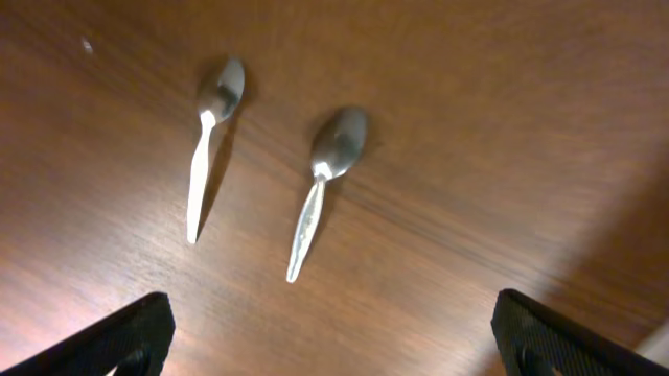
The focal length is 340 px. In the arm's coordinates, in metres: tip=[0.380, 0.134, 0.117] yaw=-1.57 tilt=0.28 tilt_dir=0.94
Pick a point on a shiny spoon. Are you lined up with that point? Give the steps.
Shiny spoon: at (340, 139)
Going straight down, the gripper lands at: (380, 187)
Error right in the image ≈ -0.024 m
Error up in the image ≈ 0.030 m
Image right, in the arm's axes = (cos(yaw), sin(yaw)) = (cos(-1.57), sin(-1.57)) = (0.001, -1.000)
Image up, in the arm's axes = (-sin(yaw), cos(yaw)) = (1.000, 0.001)
Move = error right × image right + error up × image up = -0.024 × (0.001, -1.000) + 0.030 × (1.000, 0.001) = (0.030, 0.024) m
New position = tip + move = (0.380, 0.134) + (0.030, 0.024) = (0.410, 0.158) m
Distance to move = √(0.030² + 0.024²) = 0.038 m
Lined up (within 0.02 m)? 0.038 ≥ 0.02, so no
